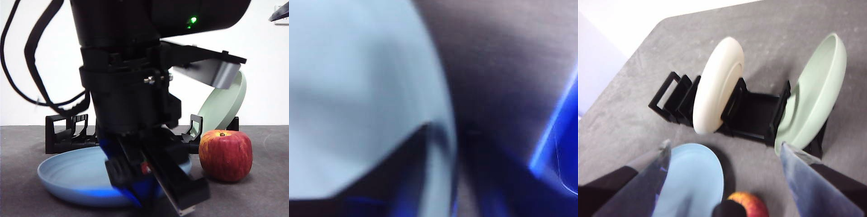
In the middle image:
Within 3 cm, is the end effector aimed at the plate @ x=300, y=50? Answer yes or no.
No.
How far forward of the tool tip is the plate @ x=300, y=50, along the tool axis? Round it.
Still 1 in.
